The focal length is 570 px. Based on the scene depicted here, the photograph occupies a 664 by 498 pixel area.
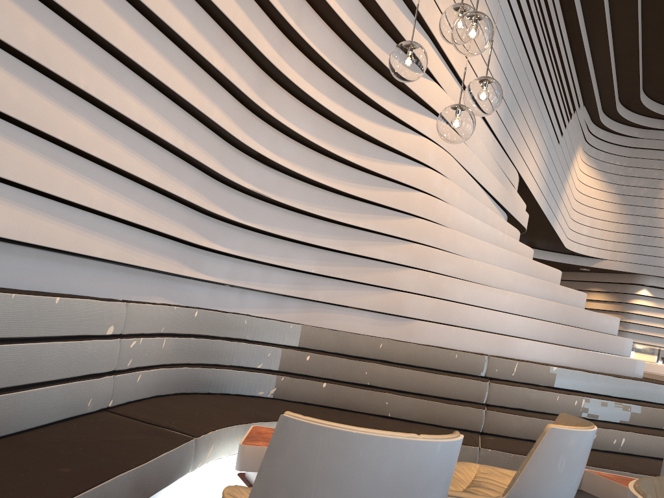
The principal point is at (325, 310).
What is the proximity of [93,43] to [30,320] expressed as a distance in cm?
100

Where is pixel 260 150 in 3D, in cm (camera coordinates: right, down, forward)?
(-35, -87, 308)

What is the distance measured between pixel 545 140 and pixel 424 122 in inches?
159

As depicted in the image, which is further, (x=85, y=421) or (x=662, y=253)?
(x=662, y=253)

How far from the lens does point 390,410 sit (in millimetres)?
3900

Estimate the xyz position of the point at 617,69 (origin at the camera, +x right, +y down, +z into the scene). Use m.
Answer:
(4.65, -3.83, 9.09)

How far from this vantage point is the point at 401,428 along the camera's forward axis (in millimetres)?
3641

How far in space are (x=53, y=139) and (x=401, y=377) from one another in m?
2.72

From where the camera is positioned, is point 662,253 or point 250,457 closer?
point 250,457

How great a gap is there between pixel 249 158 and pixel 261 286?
0.91 m

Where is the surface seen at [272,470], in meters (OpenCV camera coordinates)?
(-0.14, 0.42, 1.51)

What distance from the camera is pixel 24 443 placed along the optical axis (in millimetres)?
2057

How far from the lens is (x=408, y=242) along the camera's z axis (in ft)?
13.4

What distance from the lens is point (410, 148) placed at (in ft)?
12.8

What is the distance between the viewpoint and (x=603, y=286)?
1152 centimetres

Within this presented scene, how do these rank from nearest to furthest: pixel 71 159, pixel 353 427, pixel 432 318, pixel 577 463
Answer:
pixel 353 427
pixel 71 159
pixel 577 463
pixel 432 318

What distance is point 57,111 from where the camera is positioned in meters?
1.89

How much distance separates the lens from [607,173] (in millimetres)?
10795

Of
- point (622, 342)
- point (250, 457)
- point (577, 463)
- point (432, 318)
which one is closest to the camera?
point (577, 463)

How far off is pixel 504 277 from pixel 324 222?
174cm

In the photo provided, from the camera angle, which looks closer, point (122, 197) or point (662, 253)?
point (122, 197)

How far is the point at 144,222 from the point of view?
2.58m

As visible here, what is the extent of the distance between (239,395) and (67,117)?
7.32 feet
